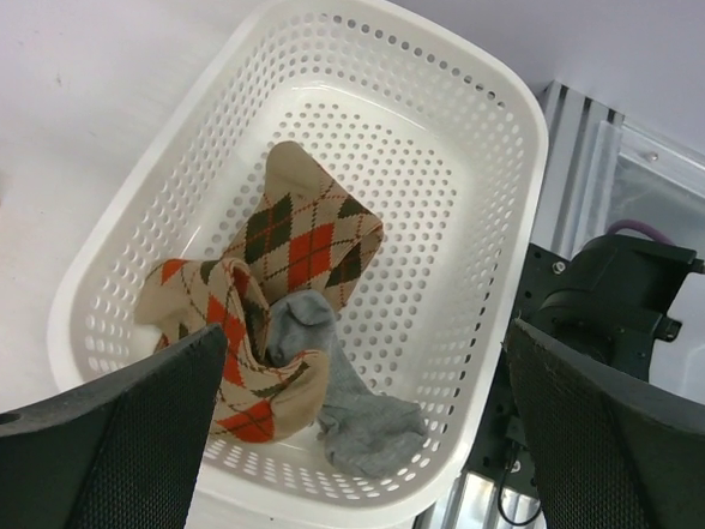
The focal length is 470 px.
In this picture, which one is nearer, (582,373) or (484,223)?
(582,373)

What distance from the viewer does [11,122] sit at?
36.1 cm

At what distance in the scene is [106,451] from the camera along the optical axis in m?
0.083

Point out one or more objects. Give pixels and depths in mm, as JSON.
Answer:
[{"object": "grey sock", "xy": [355, 409], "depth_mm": 312}, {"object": "white basket", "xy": [505, 97], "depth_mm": 376}]

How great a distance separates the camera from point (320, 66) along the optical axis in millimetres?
413

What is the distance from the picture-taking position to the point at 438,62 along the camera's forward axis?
1.264ft

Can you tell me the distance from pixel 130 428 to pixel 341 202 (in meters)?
0.263

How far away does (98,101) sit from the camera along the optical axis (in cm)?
38.3

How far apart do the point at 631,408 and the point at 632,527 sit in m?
0.020

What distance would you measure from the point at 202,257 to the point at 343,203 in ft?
0.365

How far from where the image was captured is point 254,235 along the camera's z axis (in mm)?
336

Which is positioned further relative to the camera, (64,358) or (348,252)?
(348,252)

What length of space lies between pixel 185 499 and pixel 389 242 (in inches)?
11.33

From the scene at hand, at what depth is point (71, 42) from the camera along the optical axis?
1.303 ft

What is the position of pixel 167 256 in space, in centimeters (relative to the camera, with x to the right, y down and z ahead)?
(-12.8, -0.6, 32.9)

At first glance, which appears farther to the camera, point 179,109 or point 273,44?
point 273,44

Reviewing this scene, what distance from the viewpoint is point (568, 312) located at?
257mm

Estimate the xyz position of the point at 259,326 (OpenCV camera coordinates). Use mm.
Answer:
(-62, 42, 319)
